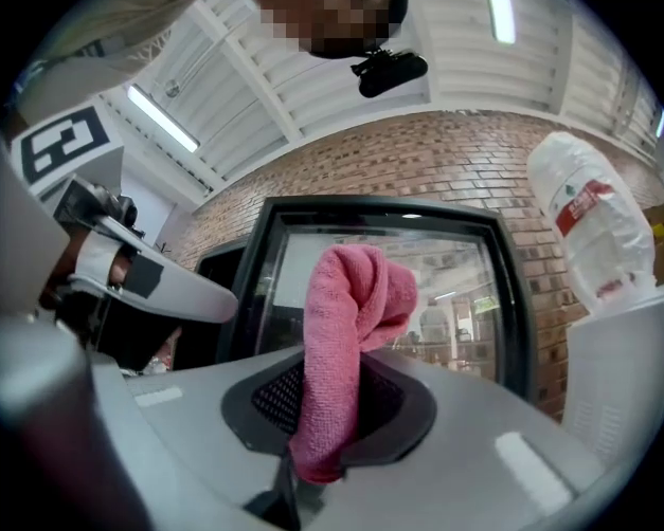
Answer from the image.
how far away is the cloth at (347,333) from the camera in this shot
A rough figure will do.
~8 cm
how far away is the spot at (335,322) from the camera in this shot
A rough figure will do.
~8 cm
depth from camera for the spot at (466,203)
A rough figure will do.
~52 cm
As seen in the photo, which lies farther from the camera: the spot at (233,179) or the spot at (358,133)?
The spot at (233,179)
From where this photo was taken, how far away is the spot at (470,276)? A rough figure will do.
~17 cm
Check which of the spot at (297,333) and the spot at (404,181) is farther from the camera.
The spot at (404,181)
